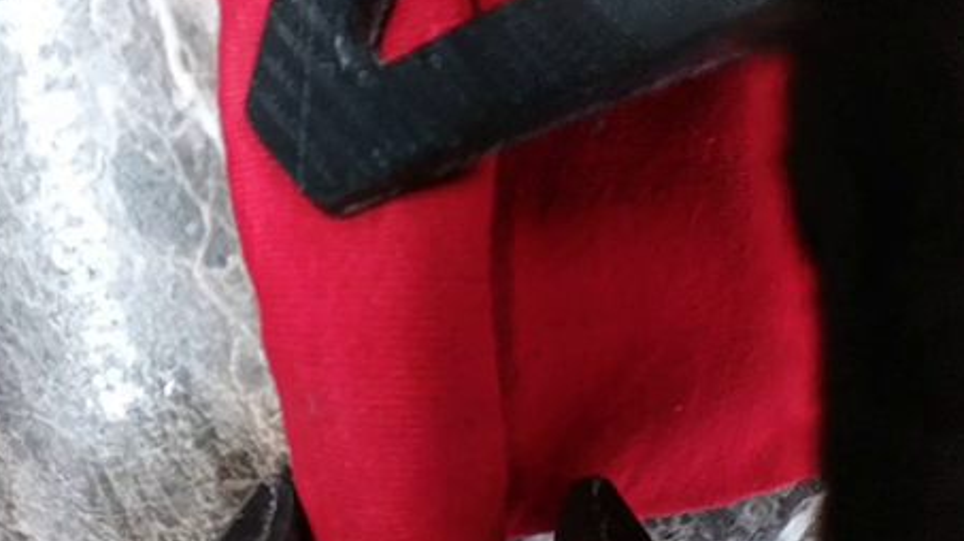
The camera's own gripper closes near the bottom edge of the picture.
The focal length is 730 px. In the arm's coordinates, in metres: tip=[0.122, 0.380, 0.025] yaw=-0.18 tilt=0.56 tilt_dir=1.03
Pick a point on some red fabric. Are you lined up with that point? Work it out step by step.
Red fabric: at (582, 309)
Where the gripper would land: (435, 519)
Offset right in the image ≈ 0.021 m
Offset up in the image ≈ 0.023 m
Image right, in the arm's axes = (cos(yaw), sin(yaw)) = (cos(-0.18), sin(-0.18)) = (0.984, -0.179)
Image up, in the arm's axes = (-sin(yaw), cos(yaw)) = (0.179, 0.984)
Move = offset right × image right + offset up × image up = 0.021 × (0.984, -0.179) + 0.023 × (0.179, 0.984) = (0.025, 0.019) m
Goal = tip + move = (0.122, 0.380) + (0.025, 0.019) = (0.147, 0.399) m
Length of the move = √(0.025² + 0.019²) = 0.031 m
Lined up (within 0.02 m)? 0.031 ≥ 0.02, so no
